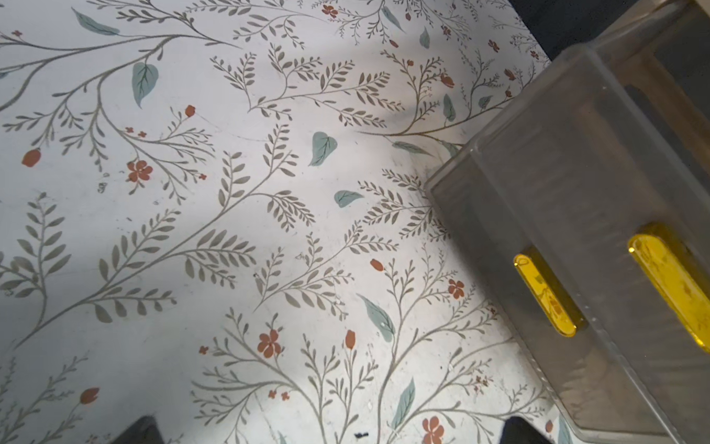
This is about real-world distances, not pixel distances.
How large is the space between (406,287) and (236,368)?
0.12 metres

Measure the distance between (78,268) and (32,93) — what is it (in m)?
0.10

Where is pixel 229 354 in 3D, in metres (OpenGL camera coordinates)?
(-0.063, -0.062, -0.170)

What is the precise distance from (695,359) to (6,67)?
356mm

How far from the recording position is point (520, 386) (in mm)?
245

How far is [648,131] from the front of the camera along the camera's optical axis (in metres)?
0.15

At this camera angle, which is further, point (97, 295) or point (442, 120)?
point (442, 120)

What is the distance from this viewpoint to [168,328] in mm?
162

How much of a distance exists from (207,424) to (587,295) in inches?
7.72

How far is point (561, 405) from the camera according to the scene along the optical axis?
9.57 inches

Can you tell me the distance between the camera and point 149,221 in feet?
0.58

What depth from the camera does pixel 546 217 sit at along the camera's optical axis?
0.19 meters

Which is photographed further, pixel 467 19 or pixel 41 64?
pixel 467 19

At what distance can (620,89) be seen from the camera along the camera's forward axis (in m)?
0.15

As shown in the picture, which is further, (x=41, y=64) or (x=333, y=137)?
(x=333, y=137)

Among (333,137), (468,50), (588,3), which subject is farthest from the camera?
(588,3)

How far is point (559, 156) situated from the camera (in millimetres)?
177

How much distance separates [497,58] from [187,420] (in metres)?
0.44

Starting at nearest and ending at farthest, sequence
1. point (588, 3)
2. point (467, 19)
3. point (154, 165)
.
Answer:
point (154, 165) < point (467, 19) < point (588, 3)

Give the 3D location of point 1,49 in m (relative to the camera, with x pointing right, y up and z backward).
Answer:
(-0.191, 0.087, -0.179)

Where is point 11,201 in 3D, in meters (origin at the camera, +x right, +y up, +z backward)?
(-0.161, 0.009, -0.154)

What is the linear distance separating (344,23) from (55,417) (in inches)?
12.75

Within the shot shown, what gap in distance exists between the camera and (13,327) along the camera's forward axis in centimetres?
13.6
